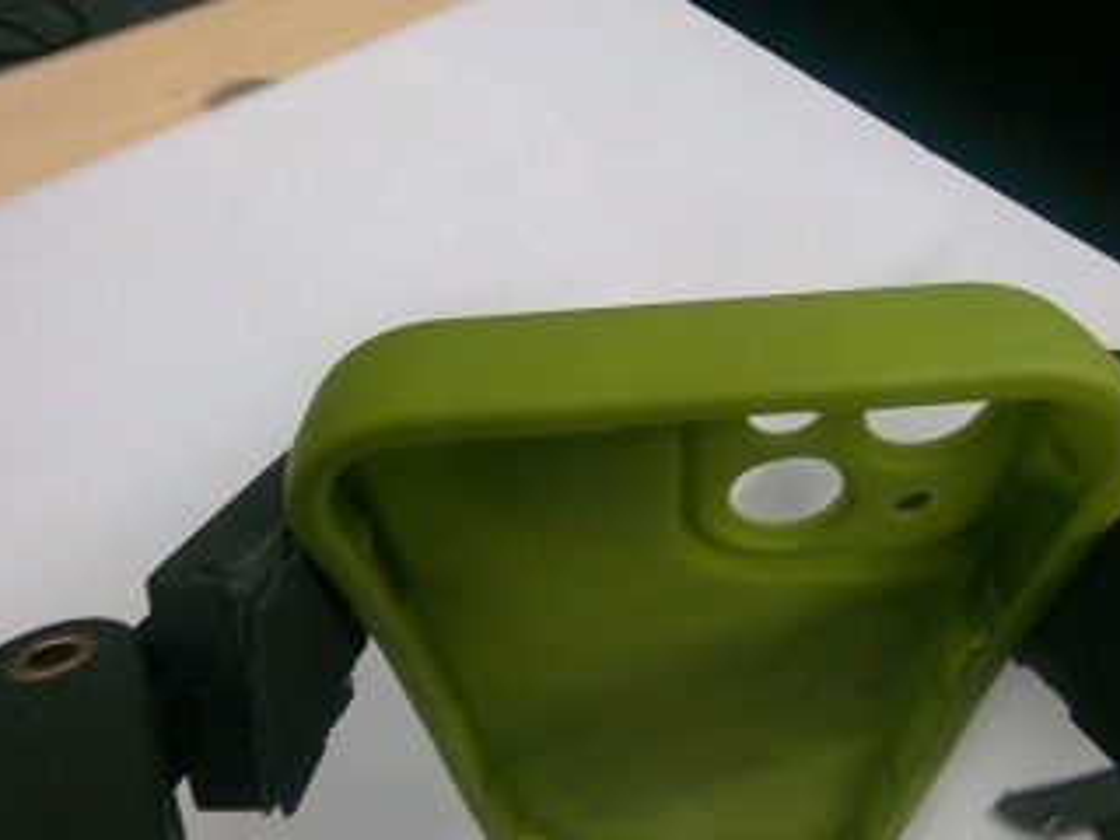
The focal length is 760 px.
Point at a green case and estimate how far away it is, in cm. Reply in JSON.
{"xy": [694, 670], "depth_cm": 9.6}
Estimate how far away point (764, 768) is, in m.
0.123
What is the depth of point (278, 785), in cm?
7.0
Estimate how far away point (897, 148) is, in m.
0.437
